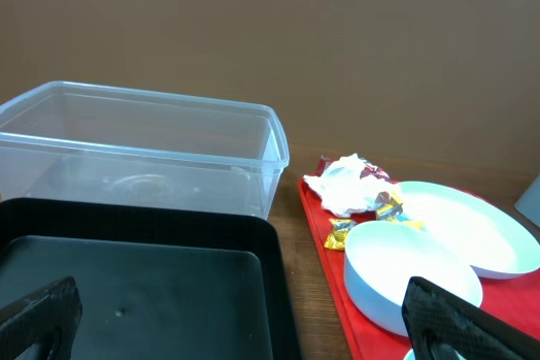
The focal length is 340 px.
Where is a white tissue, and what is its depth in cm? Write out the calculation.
Location: (348, 193)
Edge pixels: (338, 161), (363, 212)
Span in the image = √((363 − 338)² + (212 − 161)²) = 57 px
True span ≈ 7.1 cm
Depth = focal length × true span / span in the image = 340 × 7.1 / 57 = 42.4 cm
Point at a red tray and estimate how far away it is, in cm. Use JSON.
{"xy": [529, 301], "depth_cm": 34.8}
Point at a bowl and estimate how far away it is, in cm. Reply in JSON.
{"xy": [394, 253], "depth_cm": 34.7}
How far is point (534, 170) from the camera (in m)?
0.66
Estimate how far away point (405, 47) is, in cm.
54.8
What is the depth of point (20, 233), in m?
0.33
